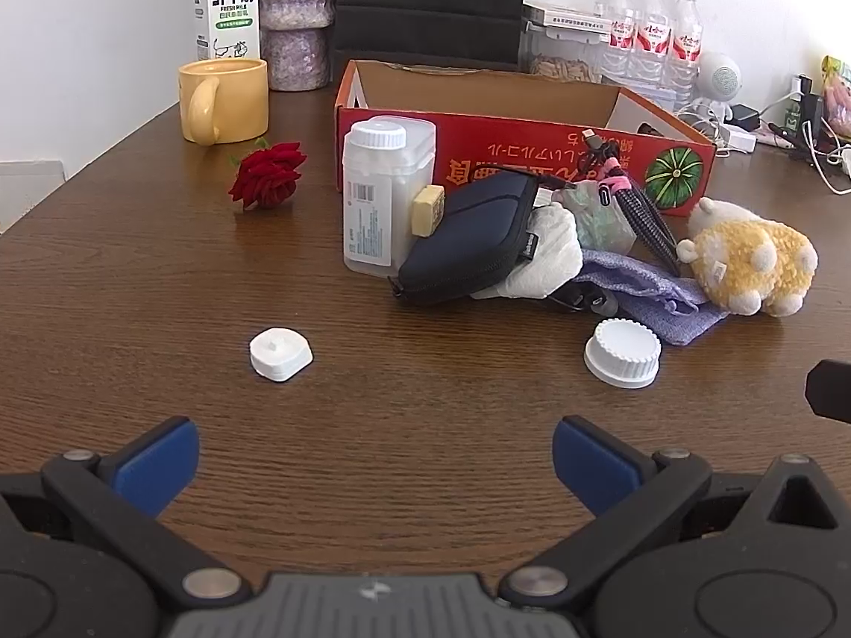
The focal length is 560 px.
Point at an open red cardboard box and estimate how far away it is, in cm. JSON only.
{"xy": [529, 144], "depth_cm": 41.4}
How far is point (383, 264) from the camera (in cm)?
33.1
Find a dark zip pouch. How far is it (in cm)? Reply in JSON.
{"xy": [473, 237], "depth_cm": 29.3}
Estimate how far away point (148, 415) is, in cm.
23.2
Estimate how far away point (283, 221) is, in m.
0.40
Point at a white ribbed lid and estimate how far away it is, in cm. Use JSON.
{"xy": [623, 353], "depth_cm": 25.6}
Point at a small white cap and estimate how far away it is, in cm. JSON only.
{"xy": [281, 354], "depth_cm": 25.8}
